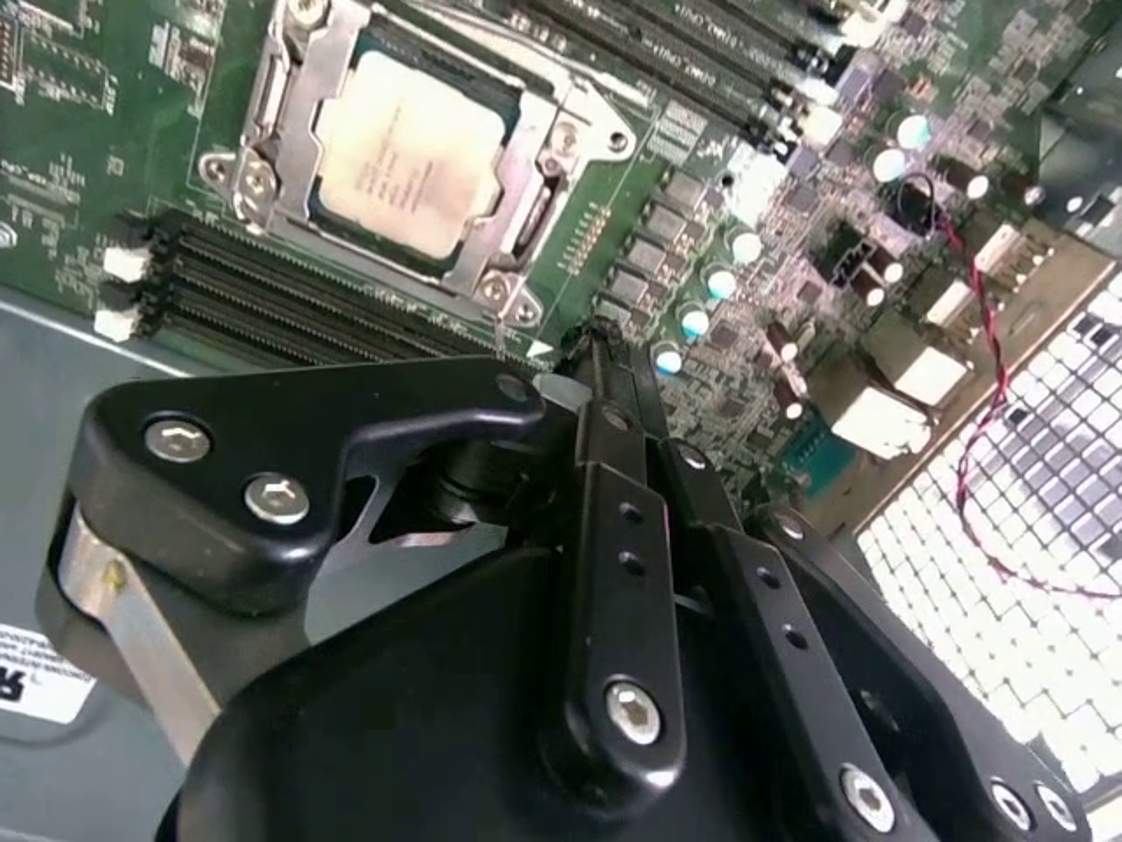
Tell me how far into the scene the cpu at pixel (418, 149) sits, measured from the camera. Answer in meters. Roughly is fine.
0.18 m.
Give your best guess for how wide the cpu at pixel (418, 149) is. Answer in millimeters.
The cpu at pixel (418, 149): about 48 mm.
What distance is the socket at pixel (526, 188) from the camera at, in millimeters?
187 mm.
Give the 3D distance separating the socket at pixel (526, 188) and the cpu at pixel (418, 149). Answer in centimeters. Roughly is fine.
It's about 3 cm.
